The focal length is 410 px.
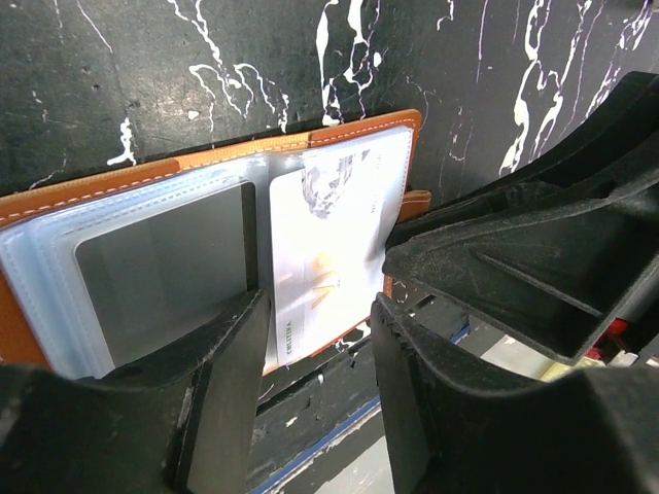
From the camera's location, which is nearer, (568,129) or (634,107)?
(634,107)

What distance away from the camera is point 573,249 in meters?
0.145

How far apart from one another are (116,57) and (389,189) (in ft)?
0.348

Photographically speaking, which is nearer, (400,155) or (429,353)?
(429,353)

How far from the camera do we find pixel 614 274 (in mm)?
139

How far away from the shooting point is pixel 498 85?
8.04 inches

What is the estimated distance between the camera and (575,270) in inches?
5.81

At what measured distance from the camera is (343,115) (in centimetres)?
14.6

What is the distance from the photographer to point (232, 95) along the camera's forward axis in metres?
0.115

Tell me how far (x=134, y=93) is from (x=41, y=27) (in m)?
0.021

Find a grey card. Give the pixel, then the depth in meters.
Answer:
[165, 278], 0.121 meters

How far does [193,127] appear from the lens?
0.367 ft

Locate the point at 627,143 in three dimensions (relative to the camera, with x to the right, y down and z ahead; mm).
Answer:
(117, -41, 153)

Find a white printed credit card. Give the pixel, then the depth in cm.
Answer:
(335,237), 15.4 cm

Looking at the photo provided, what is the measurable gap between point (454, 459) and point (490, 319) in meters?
0.107

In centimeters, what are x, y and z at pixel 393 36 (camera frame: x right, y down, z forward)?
(2.6, -7.7, 14.5)

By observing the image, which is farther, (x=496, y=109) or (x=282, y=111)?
(x=496, y=109)

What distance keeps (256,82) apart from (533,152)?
0.220 m

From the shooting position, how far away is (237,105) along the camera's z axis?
0.118 m

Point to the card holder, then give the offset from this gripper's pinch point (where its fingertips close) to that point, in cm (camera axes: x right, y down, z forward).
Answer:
(124, 180), offset (-4.9, -3.7, -4.7)
